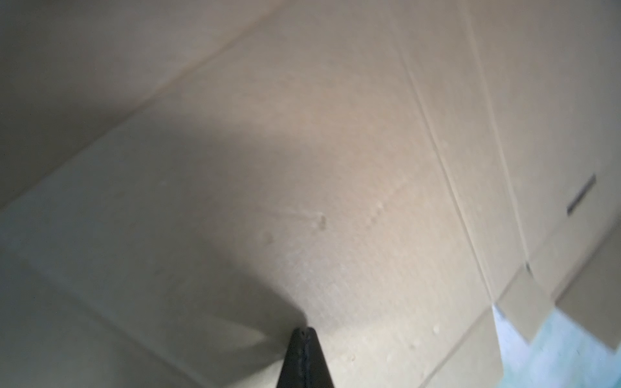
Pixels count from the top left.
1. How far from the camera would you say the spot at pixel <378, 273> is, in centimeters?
11 centimeters
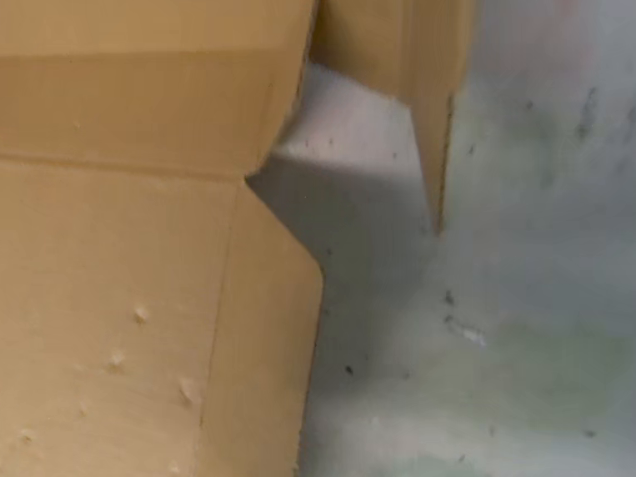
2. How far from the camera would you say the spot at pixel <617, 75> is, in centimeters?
18 centimeters
